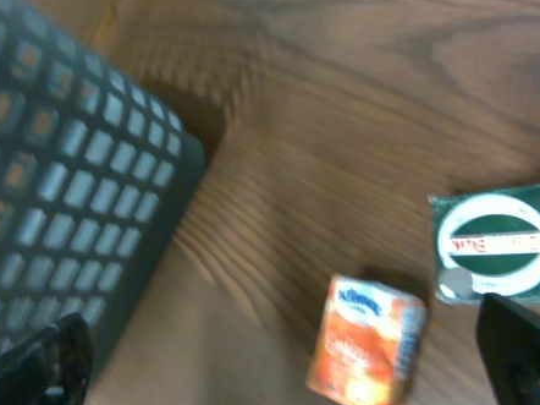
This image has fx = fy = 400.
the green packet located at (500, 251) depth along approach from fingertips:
112 millimetres.
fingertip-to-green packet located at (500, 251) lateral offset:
124 millimetres right.
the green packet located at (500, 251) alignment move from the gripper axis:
124 millimetres right; 46 millimetres down.
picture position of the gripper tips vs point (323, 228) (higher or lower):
Lower.
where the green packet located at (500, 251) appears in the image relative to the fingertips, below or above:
Above.
